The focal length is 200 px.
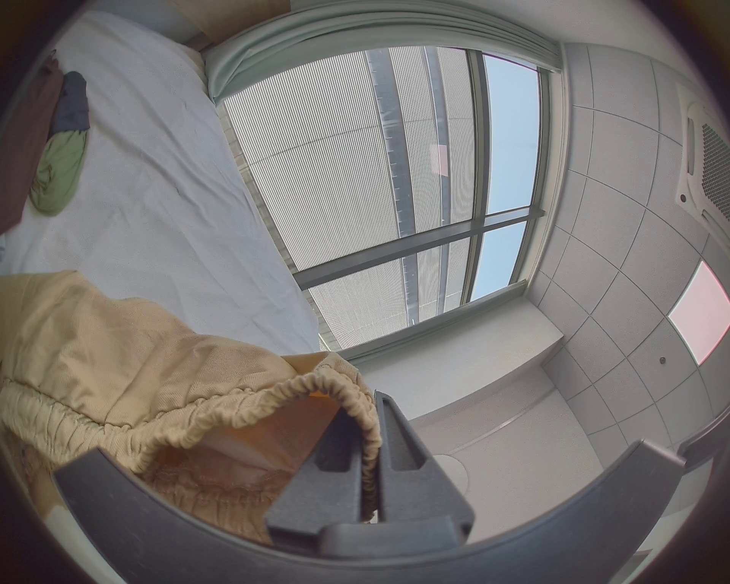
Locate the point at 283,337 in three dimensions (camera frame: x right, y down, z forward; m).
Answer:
(-0.373, 0.207, 0.860)

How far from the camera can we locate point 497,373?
1.712 m

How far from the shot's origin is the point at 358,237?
145.2 centimetres

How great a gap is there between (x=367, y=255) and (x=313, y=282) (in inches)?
17.79

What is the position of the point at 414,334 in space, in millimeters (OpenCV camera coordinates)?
(529, 437, 2008)

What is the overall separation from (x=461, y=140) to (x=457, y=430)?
2.873m

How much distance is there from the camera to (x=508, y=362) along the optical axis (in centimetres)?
175.5

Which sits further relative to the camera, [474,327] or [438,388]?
[474,327]

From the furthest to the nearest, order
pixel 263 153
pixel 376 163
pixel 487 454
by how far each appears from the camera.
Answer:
pixel 487 454
pixel 376 163
pixel 263 153

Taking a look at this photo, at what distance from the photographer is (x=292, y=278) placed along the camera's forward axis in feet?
4.240

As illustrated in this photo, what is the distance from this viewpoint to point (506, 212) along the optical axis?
1619 millimetres

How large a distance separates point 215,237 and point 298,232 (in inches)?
30.97

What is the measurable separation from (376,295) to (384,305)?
172 millimetres

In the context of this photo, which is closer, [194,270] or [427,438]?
[194,270]

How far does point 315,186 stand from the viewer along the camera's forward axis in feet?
3.660

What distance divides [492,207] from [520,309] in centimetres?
143.2

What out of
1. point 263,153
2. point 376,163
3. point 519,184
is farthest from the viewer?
point 519,184

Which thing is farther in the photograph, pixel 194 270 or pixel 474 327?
pixel 474 327

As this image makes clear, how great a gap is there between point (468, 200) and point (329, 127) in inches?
48.73

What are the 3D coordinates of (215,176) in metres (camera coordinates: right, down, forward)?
(-0.580, -0.451, 0.583)

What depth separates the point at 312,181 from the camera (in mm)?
1092

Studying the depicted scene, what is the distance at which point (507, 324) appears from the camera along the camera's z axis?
80.57 inches

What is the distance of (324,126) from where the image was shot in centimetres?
89.2
